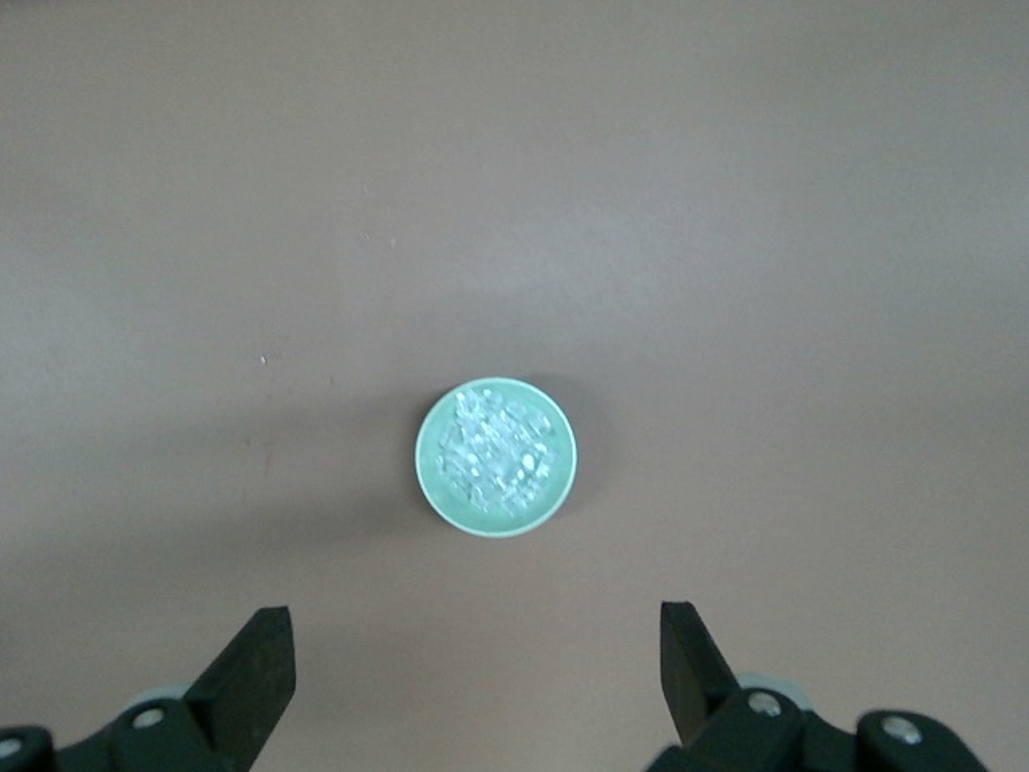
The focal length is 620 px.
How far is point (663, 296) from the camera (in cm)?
57.3
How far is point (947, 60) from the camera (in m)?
0.57
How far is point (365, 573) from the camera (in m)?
0.58
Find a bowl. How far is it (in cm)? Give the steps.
Position in the image: (434, 483)
Endpoints: (415, 458), (576, 458)
Apparent span = 576 - 415 = 161 px
Physical span: about 13.8 cm
Depth = focal length * physical span / apparent span = 620 * 13.8 / 161 = 53.1 cm
